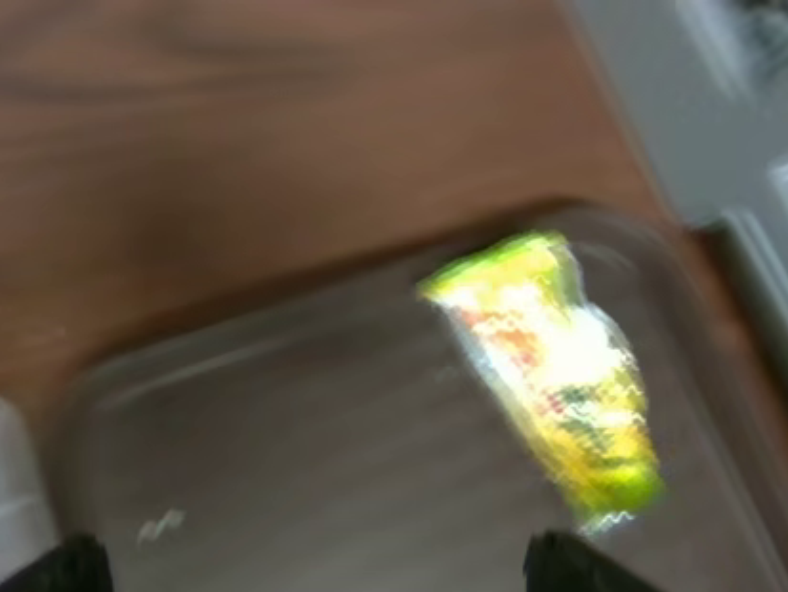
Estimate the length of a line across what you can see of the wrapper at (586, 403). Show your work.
Actual span: about 13.4 cm
Endpoints: (483, 252), (652, 499)
Apparent span = sqrt((652 - 483)^2 + (499 - 252)^2) = 299 px
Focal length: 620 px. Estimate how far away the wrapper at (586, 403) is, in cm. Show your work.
Distance from the camera = focal length * actual span / apparent span = 620 * 13.4 / 299 = 27.8 cm
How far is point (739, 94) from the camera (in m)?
0.26
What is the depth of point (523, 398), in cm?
27.2
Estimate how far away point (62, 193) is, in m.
0.28
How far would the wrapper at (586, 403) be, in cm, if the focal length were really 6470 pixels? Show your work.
Distance from the camera = focal length * actual span / apparent span = 6470 * 13.4 / 299 = 290.0 cm
